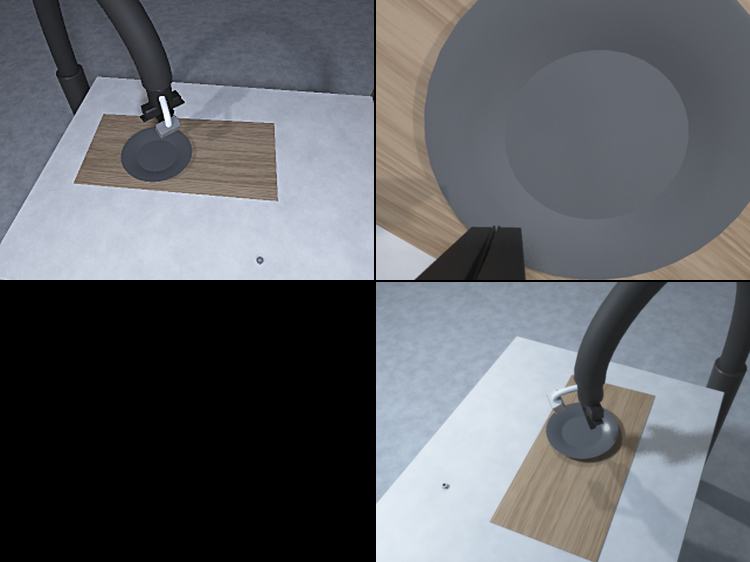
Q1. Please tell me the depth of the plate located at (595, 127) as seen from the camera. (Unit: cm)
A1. roughly 14.8 centimeters

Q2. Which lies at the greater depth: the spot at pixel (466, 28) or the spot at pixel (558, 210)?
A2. the spot at pixel (558, 210)

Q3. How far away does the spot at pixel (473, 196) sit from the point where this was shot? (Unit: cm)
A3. roughly 15.7 centimeters

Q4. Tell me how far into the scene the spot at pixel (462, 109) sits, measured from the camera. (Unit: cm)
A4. roughly 13.8 centimeters

